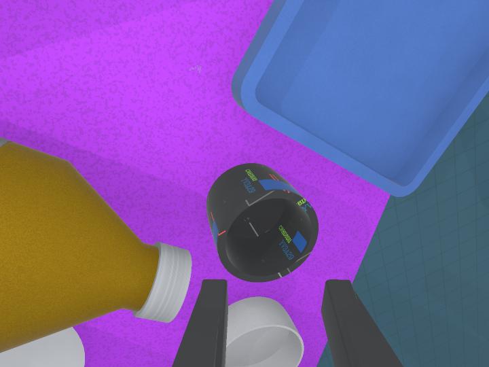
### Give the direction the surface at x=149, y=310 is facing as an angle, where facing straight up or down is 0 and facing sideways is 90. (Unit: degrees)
11 deg.

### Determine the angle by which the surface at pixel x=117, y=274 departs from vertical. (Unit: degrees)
47 deg.

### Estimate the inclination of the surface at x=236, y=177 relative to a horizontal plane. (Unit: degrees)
88 deg.

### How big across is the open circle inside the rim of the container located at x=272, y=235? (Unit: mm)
39 millimeters.

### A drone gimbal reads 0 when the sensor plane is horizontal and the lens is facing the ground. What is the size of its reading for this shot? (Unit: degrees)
28 deg.

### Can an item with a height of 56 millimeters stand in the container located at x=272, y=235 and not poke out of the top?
No.

